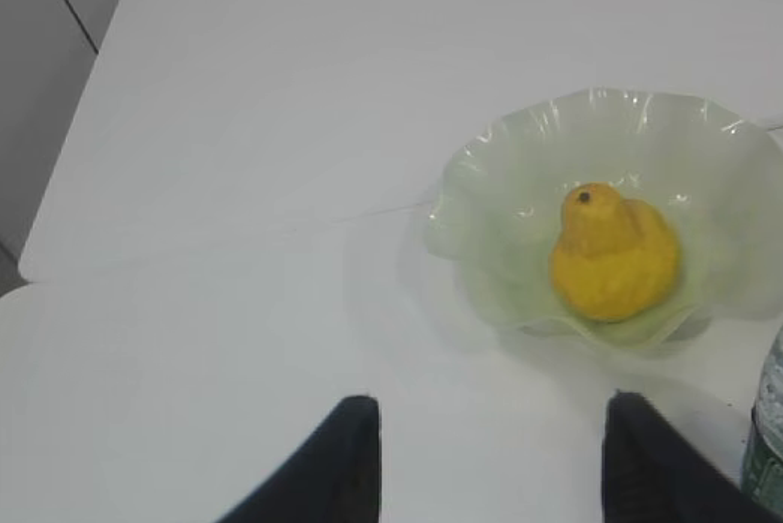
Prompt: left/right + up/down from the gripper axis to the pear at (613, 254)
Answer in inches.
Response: right 2.7 in and down 2.7 in

